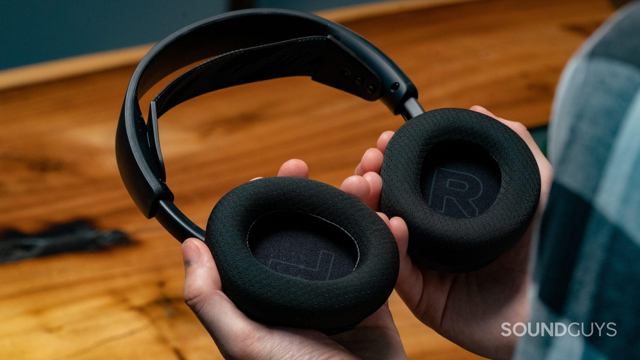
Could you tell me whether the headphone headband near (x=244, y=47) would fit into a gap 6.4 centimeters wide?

nope

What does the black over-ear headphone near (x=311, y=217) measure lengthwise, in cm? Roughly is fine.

20 centimeters

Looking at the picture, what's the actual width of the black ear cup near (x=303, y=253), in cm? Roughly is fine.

9 centimeters

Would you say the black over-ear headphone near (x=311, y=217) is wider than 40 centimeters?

nope

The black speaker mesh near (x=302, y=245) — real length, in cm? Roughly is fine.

5 centimeters

